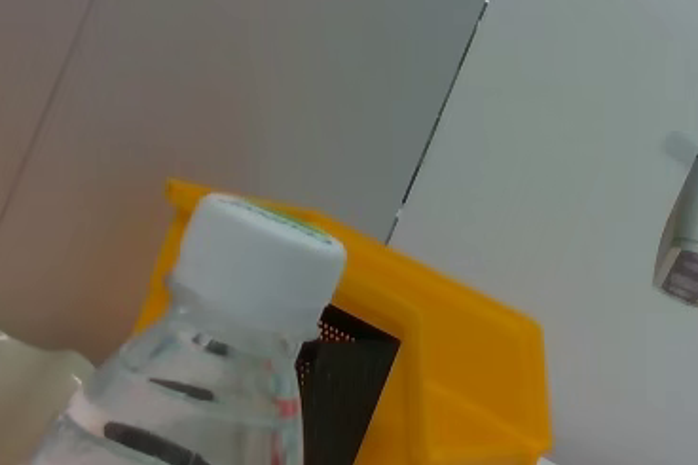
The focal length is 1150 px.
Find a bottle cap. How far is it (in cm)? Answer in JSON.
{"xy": [262, 268], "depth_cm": 21.6}
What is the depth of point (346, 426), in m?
0.50
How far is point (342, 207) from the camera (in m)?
0.89
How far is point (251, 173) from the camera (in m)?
0.77
